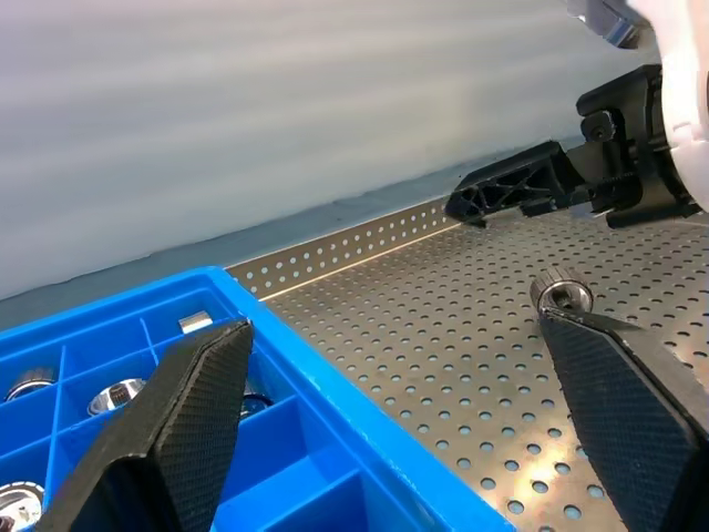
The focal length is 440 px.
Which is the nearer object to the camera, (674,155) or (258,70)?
(674,155)

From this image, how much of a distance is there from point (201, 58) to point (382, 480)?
1.924 ft

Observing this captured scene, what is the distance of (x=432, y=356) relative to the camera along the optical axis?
338 millimetres

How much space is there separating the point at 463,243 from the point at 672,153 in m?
0.372

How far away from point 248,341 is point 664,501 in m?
0.082

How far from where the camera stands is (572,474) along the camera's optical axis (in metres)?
0.226

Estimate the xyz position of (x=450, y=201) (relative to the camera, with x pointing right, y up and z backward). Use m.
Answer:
(0.066, 0.048, -0.304)

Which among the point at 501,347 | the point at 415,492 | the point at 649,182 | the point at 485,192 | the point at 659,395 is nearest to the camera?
the point at 659,395

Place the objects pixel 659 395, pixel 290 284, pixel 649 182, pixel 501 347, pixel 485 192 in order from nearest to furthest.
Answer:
pixel 659 395
pixel 649 182
pixel 485 192
pixel 501 347
pixel 290 284

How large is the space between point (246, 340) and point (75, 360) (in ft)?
0.787

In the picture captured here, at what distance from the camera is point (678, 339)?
0.310m

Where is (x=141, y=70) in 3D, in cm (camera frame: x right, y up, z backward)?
(-26.9, 25.2, -54.2)

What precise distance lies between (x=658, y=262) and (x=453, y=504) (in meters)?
0.392

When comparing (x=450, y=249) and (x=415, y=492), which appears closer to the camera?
(x=415, y=492)

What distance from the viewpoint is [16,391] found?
245mm

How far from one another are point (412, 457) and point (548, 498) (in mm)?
120

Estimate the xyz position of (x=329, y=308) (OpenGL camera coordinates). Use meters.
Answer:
(-0.025, -0.039, -0.431)

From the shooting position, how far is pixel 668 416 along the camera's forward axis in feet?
0.205

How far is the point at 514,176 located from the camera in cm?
22.1

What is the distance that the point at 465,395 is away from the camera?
0.293m

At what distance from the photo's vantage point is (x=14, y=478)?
195mm

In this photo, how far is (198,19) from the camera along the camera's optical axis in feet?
1.809

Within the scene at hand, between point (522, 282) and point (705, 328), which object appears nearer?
point (705, 328)
